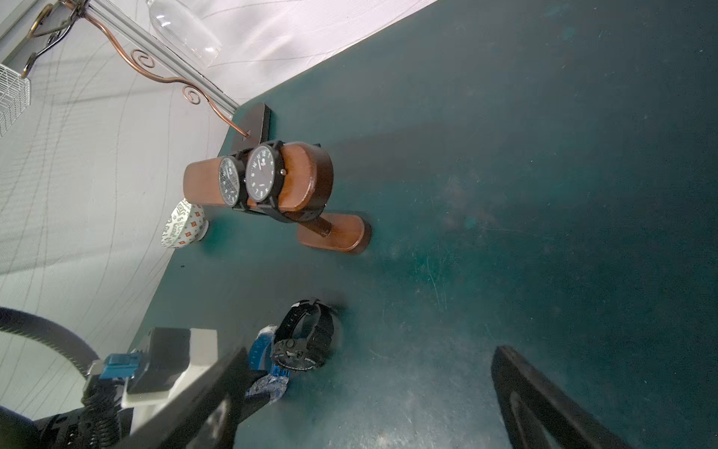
Report the depth value at pixel column 412, row 354. Report lengths in centimeters.
23.7
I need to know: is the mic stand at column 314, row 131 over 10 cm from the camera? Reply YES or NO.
not in this picture
Tell me the distance from the viewpoint to the stand at column 307, row 174. Report lengths in centimeters.
17.1
